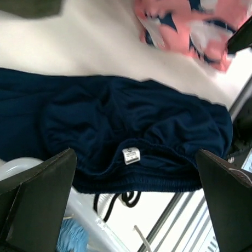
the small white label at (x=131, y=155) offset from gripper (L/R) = Left: 0.5 in
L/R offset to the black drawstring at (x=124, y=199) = Left: 1.0 in
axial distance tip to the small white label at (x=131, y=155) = 5.0 in
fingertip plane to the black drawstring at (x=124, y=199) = 2.5 in
